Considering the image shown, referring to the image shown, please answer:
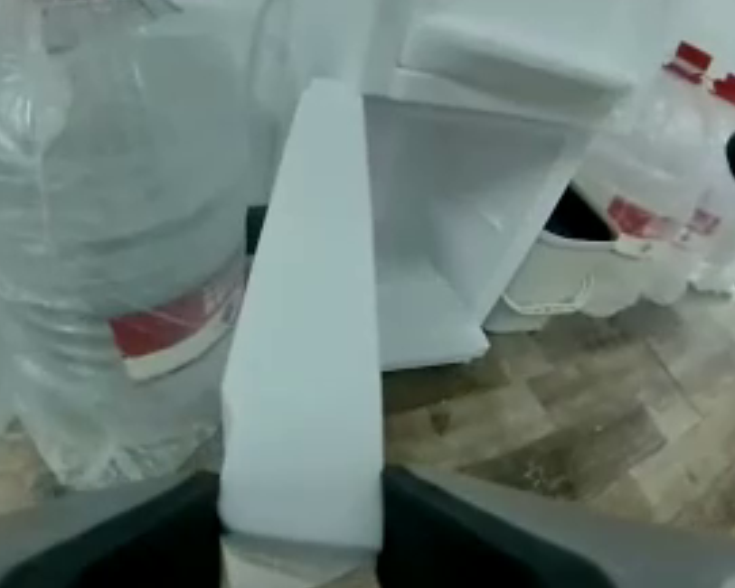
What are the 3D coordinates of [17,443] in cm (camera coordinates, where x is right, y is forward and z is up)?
(-41.5, 37.3, -18.8)

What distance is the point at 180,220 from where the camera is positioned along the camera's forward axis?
25.8cm

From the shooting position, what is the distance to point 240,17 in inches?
16.23

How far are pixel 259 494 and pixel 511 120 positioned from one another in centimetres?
35.1

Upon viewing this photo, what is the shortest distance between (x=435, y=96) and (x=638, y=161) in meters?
0.486

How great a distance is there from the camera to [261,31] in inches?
17.13

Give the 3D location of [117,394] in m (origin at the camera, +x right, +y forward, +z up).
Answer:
(-0.233, 0.337, -0.098)

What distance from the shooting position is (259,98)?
506 millimetres

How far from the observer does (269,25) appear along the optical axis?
1.424 ft

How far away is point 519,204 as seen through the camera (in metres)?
0.491

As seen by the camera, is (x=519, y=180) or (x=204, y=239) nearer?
(x=204, y=239)

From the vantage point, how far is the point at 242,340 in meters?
0.112

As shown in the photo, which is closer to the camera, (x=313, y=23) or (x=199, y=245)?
(x=199, y=245)

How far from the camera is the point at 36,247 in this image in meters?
0.210

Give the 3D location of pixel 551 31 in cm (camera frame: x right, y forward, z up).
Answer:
(16.1, 29.9, 21.8)

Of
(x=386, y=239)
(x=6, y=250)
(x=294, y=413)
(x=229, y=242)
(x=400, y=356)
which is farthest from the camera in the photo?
(x=386, y=239)

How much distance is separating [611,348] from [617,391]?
0.339 ft

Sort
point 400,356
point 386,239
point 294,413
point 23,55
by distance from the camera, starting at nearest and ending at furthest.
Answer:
point 294,413
point 23,55
point 400,356
point 386,239

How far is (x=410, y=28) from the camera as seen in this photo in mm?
244

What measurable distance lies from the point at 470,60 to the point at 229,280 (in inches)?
10.42

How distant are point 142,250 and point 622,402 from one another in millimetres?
767

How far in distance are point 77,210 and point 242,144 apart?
0.440 feet

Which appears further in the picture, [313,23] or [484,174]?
[484,174]
